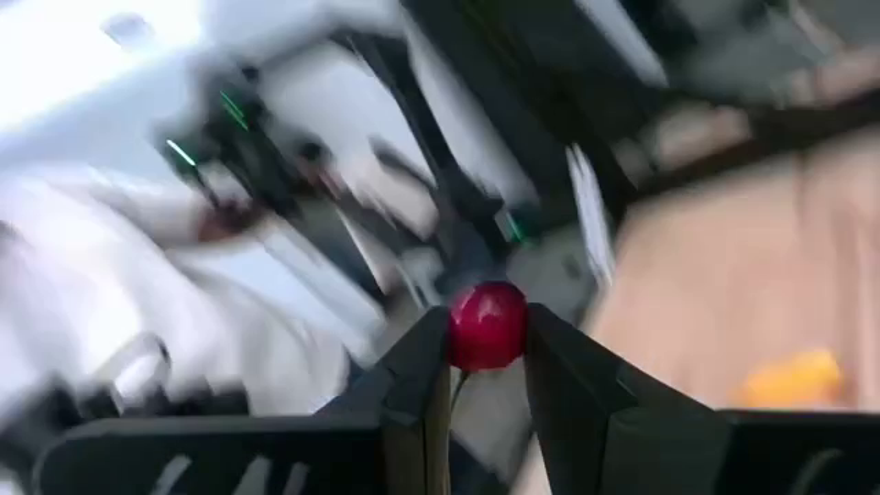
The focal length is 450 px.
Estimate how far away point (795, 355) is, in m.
0.301
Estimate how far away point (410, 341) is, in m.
0.084
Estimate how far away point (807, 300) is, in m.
0.325
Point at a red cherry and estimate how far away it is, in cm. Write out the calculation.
Pixel: (487, 332)
Edges: (486, 368), (490, 282)
Span in the image = sqrt((490 - 486)^2 + (368 - 282)^2) = 86 px
True span: about 1.9 cm
Distance = focal length * true span / span in the image = 450 * 1.9 / 86 = 9.9 cm
